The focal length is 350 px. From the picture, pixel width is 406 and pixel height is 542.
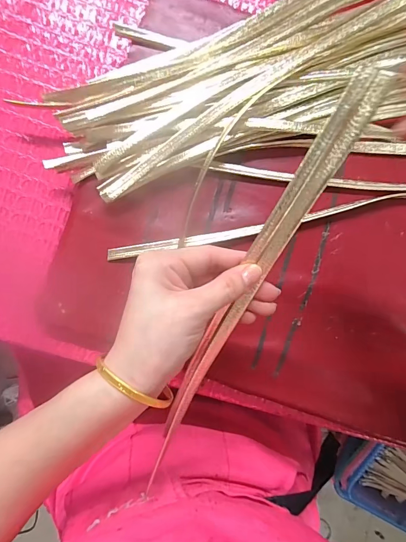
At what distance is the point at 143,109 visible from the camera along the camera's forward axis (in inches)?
11.48

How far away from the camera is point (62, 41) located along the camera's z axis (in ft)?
1.107

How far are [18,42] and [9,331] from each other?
264 mm

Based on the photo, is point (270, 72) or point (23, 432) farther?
point (270, 72)

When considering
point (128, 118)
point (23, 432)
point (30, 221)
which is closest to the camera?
point (23, 432)

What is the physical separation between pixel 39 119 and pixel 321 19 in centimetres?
26.0

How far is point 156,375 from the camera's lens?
19.1 cm

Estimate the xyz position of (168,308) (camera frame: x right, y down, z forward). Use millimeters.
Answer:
(-19, 23, 194)

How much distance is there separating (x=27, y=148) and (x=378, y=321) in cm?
35.4

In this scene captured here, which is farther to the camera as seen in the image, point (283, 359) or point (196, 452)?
point (196, 452)

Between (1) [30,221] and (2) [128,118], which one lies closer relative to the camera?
(2) [128,118]

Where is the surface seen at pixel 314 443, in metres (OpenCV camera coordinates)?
(0.153, 0.241, 0.462)

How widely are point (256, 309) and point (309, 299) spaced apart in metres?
0.097

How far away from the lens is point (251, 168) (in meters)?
0.312

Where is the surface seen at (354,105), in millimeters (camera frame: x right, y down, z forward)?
(75, -80, 184)

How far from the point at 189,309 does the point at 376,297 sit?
198mm

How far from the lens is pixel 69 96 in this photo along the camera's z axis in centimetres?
30.1

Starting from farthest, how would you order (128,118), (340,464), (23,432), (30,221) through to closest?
(340,464) > (30,221) > (128,118) > (23,432)

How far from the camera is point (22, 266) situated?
12.79 inches

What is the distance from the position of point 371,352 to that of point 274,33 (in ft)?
0.931

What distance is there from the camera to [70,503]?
332 millimetres

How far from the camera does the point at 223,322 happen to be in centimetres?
23.7

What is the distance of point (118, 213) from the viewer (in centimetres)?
31.1
